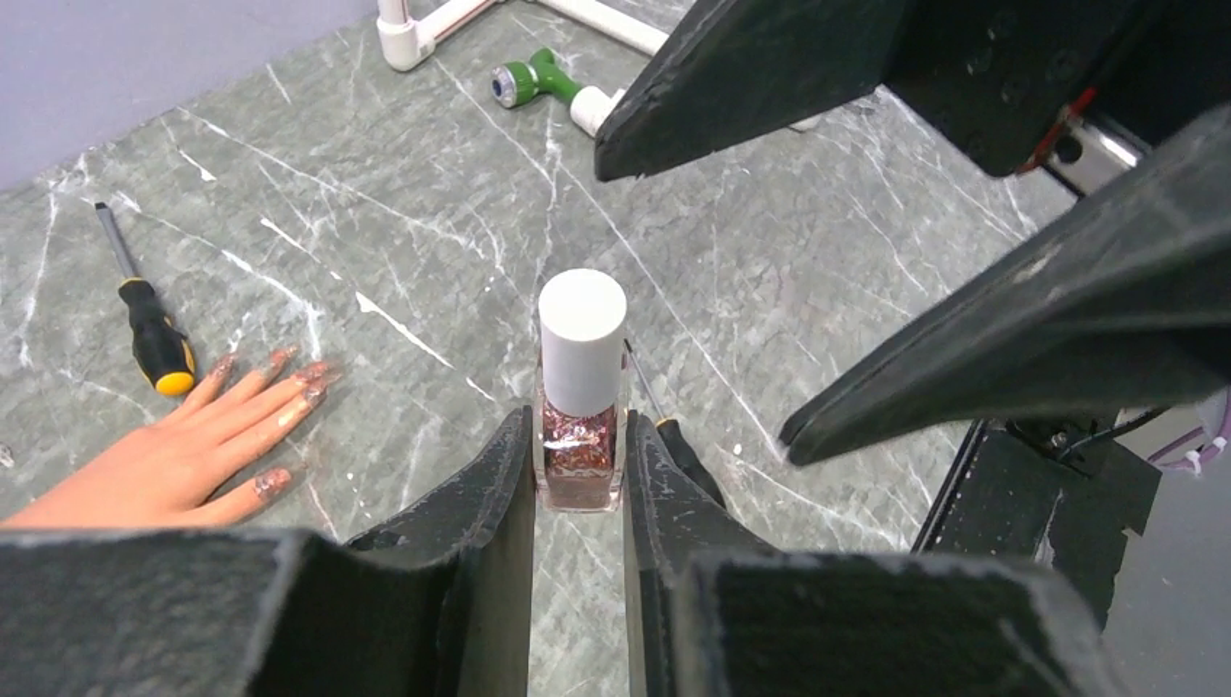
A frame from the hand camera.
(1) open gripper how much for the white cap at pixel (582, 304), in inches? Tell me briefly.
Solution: The white cap at pixel (582, 304) measures 0.6 inches across.
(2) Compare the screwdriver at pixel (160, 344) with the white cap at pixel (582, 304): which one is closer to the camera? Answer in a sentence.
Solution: Of the screwdriver at pixel (160, 344) and the white cap at pixel (582, 304), the shallower in depth is the white cap.
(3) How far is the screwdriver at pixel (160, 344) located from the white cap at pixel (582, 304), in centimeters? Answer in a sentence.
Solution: A string stretched from the screwdriver at pixel (160, 344) to the white cap at pixel (582, 304) would measure 41.8 centimeters.
